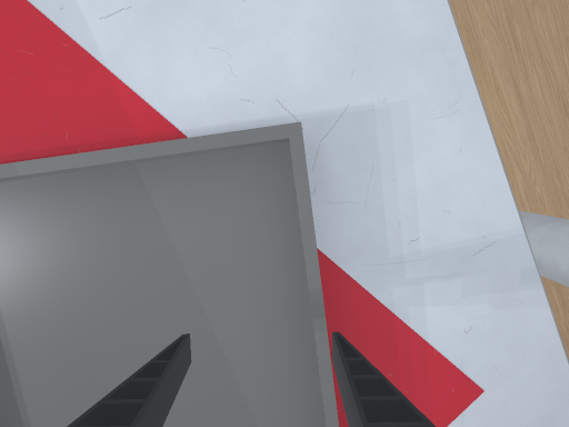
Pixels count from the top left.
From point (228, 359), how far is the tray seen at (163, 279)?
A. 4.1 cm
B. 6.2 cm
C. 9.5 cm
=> B
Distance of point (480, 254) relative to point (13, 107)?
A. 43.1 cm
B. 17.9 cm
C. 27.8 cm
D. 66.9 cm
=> C
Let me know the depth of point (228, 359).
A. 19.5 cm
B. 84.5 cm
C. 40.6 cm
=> A
